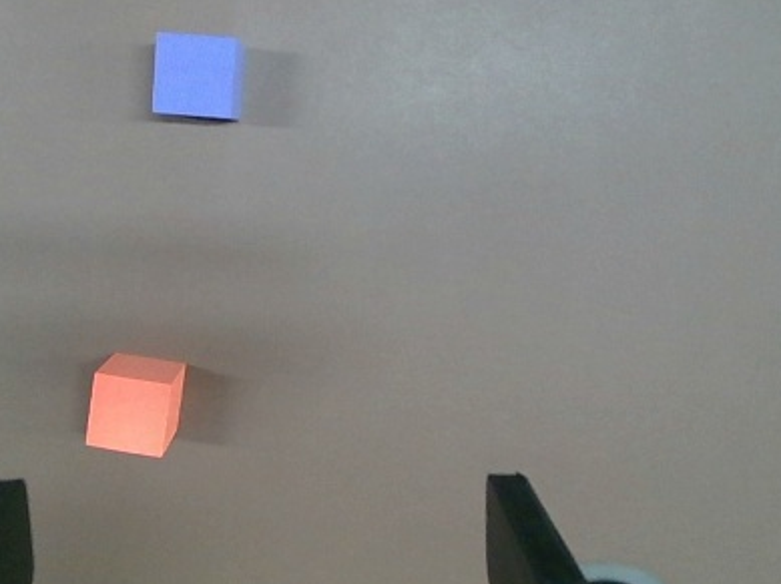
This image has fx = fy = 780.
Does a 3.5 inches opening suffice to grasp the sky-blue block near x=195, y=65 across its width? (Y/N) Y.
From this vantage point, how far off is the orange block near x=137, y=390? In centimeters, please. Approximately 60.6 centimeters.
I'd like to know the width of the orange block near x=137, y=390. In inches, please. Approximately 2.7 inches.
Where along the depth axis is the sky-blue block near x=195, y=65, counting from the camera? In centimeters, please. Approximately 57.9 centimeters.
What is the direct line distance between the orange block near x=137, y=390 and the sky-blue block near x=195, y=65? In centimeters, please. Approximately 25.5 centimeters.
